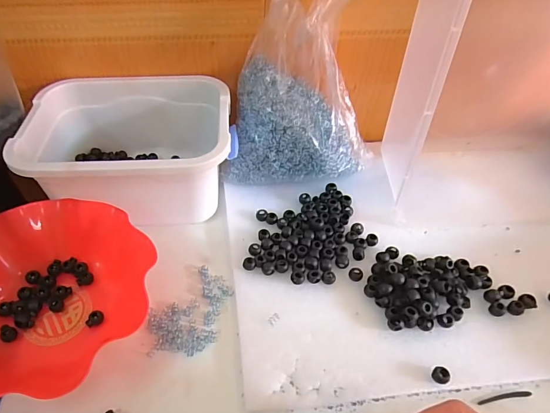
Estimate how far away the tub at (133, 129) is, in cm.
49.0
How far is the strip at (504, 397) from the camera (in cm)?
34.9
